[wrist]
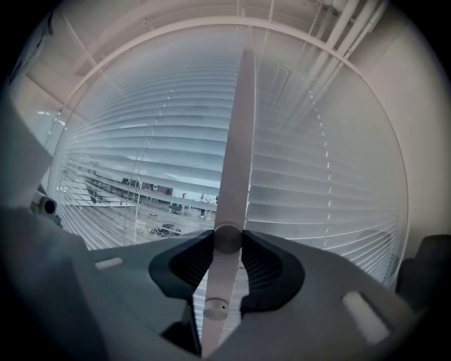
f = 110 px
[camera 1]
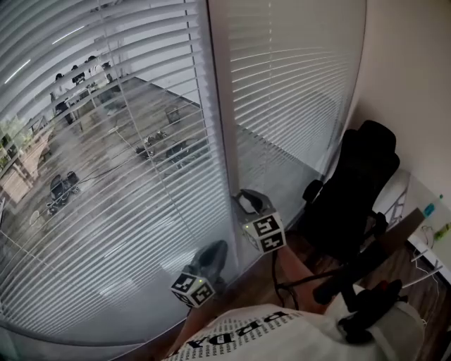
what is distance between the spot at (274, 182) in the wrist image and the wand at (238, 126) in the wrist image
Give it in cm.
9.2

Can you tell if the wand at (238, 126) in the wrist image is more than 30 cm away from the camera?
no

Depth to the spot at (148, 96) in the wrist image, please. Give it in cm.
18.8

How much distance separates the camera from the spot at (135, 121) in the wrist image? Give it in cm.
17.6

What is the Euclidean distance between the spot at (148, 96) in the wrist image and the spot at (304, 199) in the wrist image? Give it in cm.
39.5

